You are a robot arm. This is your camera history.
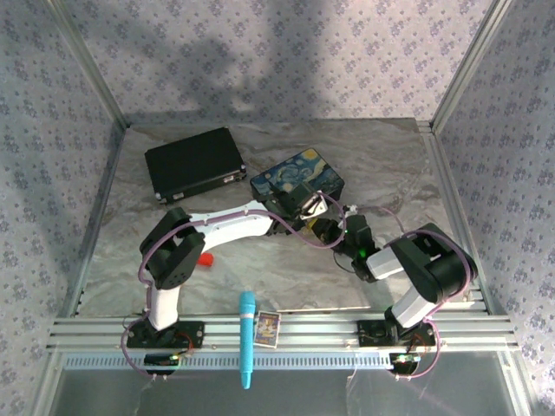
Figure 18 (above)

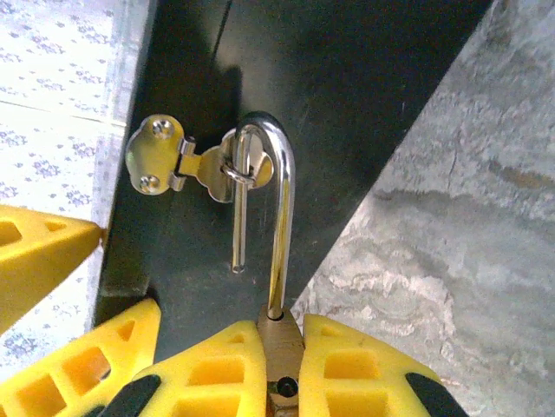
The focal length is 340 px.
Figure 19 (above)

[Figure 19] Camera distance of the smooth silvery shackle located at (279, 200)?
7.7 centimeters

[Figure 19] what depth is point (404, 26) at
8.5 centimeters

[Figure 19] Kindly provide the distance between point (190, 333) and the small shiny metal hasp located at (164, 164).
8.7 centimeters

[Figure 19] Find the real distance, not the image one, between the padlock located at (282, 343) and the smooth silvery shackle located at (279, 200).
3.5 centimeters

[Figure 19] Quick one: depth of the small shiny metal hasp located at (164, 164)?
8.1 centimeters

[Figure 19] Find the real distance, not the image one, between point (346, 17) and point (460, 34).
3.8 centimeters

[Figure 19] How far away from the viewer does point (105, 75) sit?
66.3 centimeters

